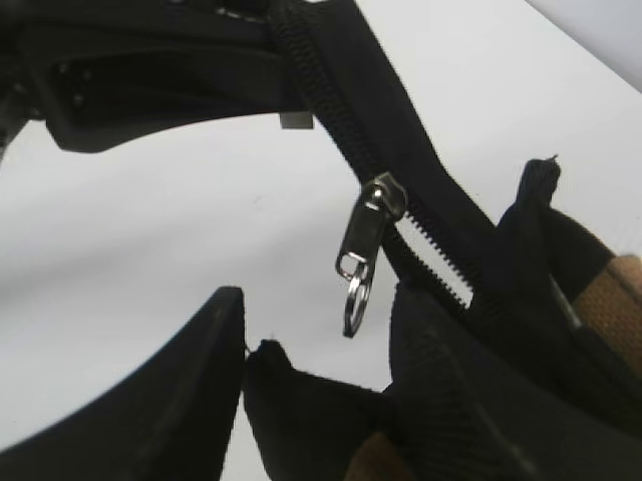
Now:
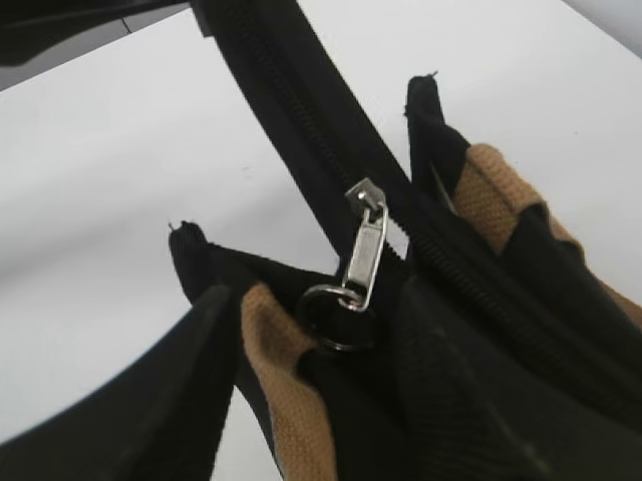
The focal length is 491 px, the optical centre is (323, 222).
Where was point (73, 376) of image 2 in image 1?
hidden
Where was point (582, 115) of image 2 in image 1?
[610, 169]
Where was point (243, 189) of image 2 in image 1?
[254, 222]
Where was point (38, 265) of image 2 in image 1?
[22, 292]
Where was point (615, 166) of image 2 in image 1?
out of view
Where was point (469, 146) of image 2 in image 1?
[614, 257]
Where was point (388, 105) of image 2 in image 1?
hidden
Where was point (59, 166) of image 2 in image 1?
[48, 182]
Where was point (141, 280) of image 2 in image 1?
[140, 316]
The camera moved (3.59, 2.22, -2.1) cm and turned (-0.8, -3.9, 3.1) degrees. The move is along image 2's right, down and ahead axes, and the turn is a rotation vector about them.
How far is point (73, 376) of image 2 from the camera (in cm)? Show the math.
Same point in image 1: hidden, so can't triangulate
Depth by eye ≈ 33.2 cm
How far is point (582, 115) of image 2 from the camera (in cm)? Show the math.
Same point in image 1: (610, 169)
Lens distortion: small
Corrected for the turn = (610, 169) rotated by (0.8, 3.9, -3.1) degrees = (654, 142)
Disparity in x = 654 − 582 = 72 px
Pixels from centre = 654 − 323 = 331 px
Depth = (focal length × move right − pixels from centre × move ahead) ÷ disparity = (491 × 3.59 − 331 × (-2.1)) ÷ 72 = (1762.69 − (-695.1)) ÷ 72 = 2457.79 ÷ 72 = 34.1 cm
